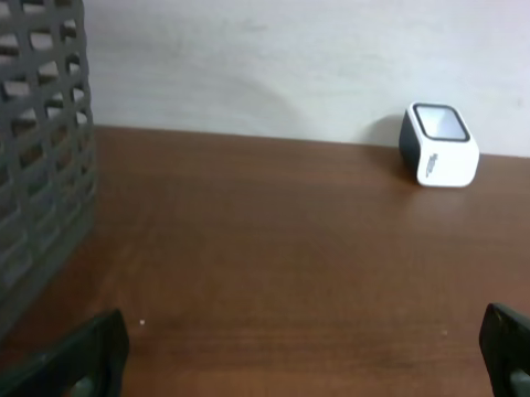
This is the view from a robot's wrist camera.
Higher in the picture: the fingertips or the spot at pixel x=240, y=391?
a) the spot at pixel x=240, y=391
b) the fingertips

b)

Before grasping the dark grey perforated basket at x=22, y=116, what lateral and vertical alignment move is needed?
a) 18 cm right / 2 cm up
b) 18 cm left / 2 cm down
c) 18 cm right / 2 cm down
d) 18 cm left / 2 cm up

d)

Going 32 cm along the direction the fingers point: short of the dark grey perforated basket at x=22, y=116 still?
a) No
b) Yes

a)

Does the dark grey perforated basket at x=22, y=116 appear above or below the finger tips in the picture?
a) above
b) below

a)

